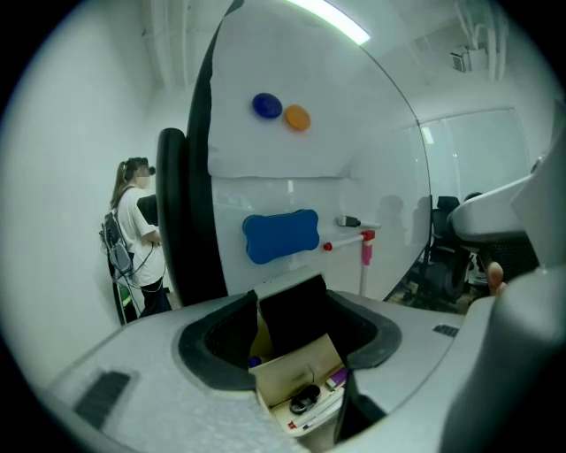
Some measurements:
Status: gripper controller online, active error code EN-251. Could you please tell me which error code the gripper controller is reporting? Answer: The gripper controller is reporting error code EN-251.
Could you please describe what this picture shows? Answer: A wide, fisheye view shows a whiteboard with magnets and other items on it, an open box held near dark gripper jaws in front, and a person with a backpack standing to the left.
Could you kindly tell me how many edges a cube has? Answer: A cube has twelve edges.
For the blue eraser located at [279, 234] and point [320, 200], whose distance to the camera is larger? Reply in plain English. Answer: Point [320, 200], I'd say.
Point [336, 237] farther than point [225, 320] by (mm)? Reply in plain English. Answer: Depth difference is 96 millimeters.
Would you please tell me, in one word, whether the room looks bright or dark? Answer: Bright
